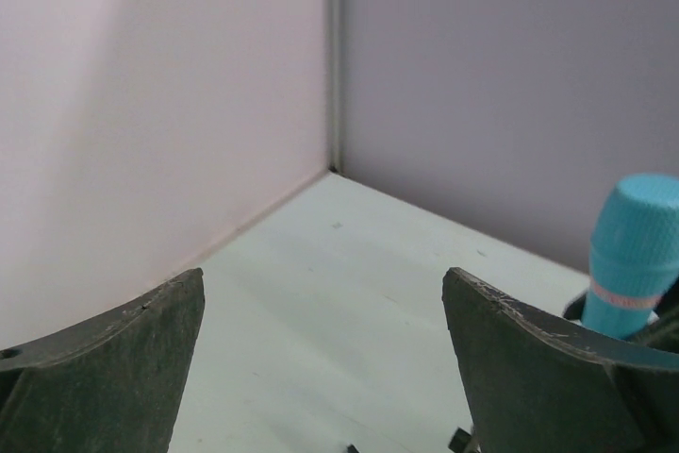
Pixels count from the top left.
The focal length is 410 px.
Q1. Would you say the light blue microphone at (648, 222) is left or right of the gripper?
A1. Right, I think.

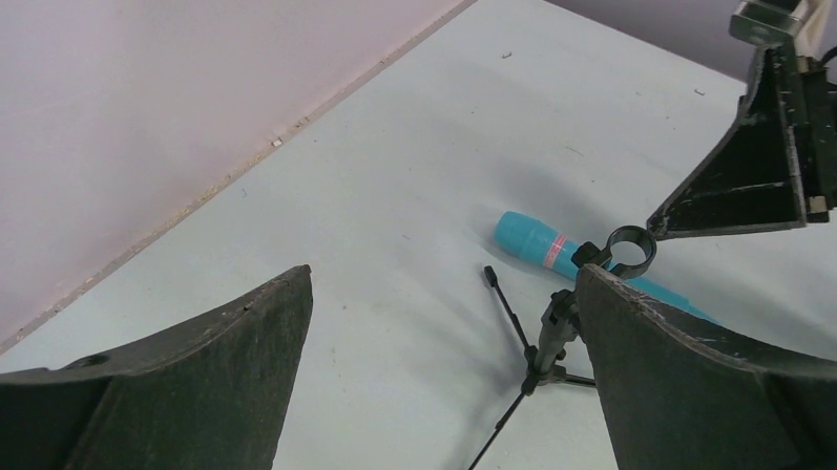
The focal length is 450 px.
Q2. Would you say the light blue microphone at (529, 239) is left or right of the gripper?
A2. Right, I think.

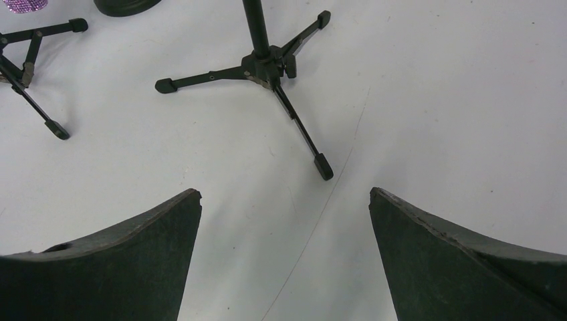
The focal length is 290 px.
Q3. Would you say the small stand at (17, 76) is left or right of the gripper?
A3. Left, I think.

